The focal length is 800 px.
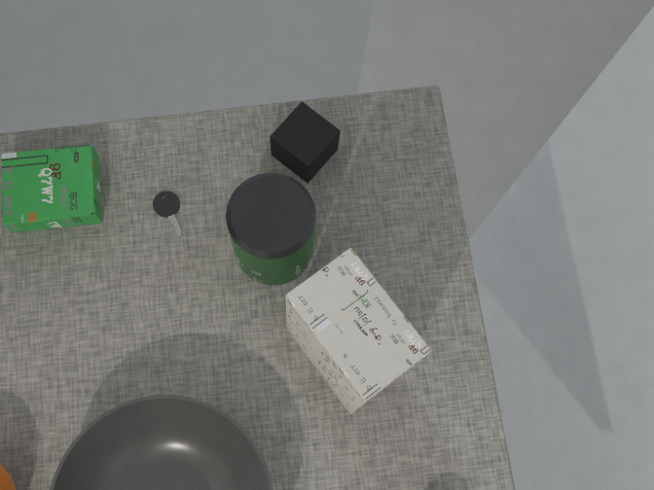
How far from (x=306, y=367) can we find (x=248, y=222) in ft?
0.525

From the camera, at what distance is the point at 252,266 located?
2.272 feet

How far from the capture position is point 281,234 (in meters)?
0.650

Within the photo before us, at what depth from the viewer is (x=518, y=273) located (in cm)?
123.5

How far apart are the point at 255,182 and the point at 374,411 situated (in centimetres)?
23.5

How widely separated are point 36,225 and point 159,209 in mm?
113

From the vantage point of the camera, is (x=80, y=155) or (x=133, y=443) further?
(x=80, y=155)

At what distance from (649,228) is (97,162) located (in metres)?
0.544

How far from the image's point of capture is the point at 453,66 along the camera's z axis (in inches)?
68.14

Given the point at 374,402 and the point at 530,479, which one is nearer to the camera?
the point at 374,402

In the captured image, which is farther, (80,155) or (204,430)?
(80,155)

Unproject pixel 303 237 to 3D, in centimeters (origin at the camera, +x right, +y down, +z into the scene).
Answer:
(-1.9, -0.6, 65.0)

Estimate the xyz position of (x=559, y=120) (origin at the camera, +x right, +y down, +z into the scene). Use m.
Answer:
(0.491, -0.265, 1.708)

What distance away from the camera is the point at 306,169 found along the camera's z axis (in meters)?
0.746

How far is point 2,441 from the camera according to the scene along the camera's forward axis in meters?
0.704

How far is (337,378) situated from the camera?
0.636 metres

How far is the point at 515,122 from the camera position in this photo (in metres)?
1.702
